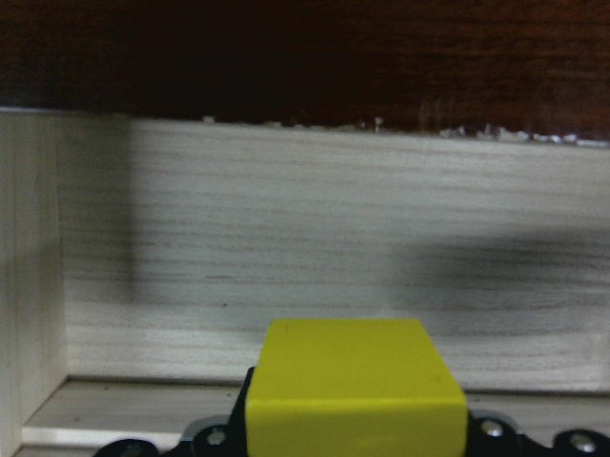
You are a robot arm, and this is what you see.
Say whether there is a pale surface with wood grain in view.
Yes, there is.
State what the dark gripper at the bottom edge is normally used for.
Grasping and holding objects
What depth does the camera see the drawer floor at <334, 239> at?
6.4 inches
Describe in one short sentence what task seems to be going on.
The gripper seems to be holding a yellow block over an open wooden drawer or box, perhaps to put it in or take it out.
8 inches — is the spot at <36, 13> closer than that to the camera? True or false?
True
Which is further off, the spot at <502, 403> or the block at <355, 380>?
The spot at <502, 403>
